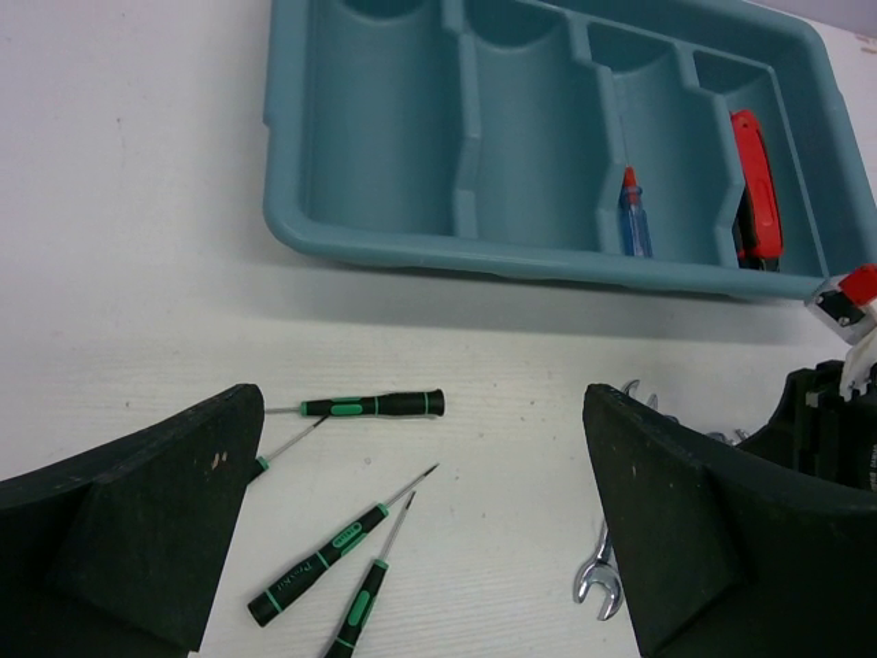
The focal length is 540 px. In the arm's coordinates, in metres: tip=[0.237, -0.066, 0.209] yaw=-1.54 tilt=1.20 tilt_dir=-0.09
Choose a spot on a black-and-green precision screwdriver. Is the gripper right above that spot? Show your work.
Black-and-green precision screwdriver: at (296, 581)
Going straight down, the gripper lands at: (331, 457)
Error right in the picture ~ -0.019 m
Error up in the picture ~ -0.074 m
Picture right, in the arm's axes = (cos(yaw), sin(yaw)) = (cos(-1.54), sin(-1.54)) = (0.031, -1.000)
Picture up, in the arm's axes = (-sin(yaw), cos(yaw)) = (1.000, 0.031)
Move = error right * picture right + error up * picture up = -0.019 * (0.031, -1.000) + (-0.074) * (1.000, 0.031) = (-0.075, 0.017) m
New position = tip + move = (0.237, -0.066) + (-0.075, 0.017) = (0.162, -0.049) m
Distance to move = sqrt((-0.075)**2 + 0.017**2) = 0.077 m
Lined up (within 0.02 m)? 0.077 >= 0.02, so no
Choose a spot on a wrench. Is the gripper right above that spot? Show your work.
Wrench: at (595, 572)
Going straight down, the gripper lands at: (331, 457)
Error right in the picture ~ 0.194 m
Error up in the picture ~ -0.080 m
Picture right, in the arm's axes = (cos(yaw), sin(yaw)) = (cos(-1.54), sin(-1.54)) = (0.031, -1.000)
Picture up, in the arm's axes = (-sin(yaw), cos(yaw)) = (1.000, 0.031)
Move = error right * picture right + error up * picture up = 0.194 * (0.031, -1.000) + (-0.080) * (1.000, 0.031) = (-0.074, -0.196) m
New position = tip + move = (0.237, -0.066) + (-0.074, -0.196) = (0.163, -0.262) m
Distance to move = sqrt((-0.074)**2 + (-0.196)**2) = 0.210 m
Lined up (within 0.02 m)? 0.210 >= 0.02, so no
